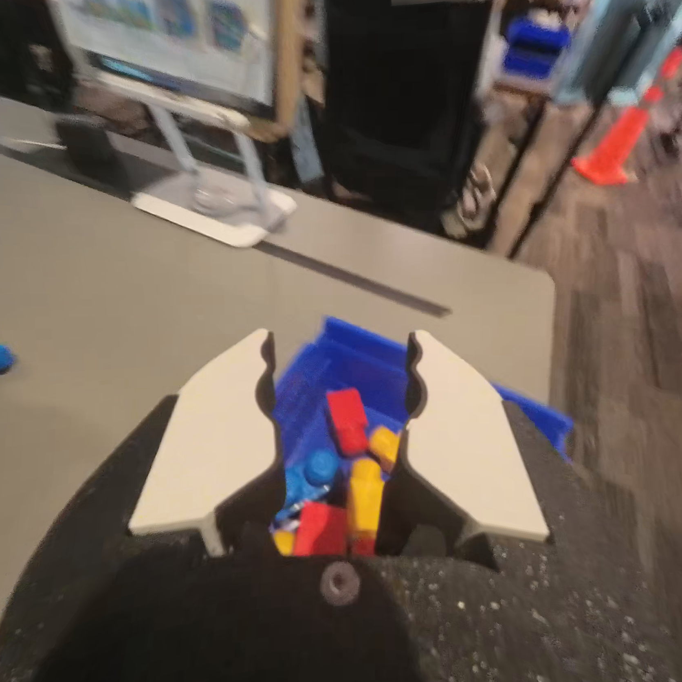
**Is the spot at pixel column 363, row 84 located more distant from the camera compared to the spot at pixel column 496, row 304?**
yes

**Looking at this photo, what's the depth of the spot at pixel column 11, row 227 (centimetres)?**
approximately 49.1 cm

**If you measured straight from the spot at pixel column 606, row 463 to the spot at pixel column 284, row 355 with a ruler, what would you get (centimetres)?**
approximately 129.6 cm

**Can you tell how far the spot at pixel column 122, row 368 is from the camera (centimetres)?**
approximately 35.9 cm

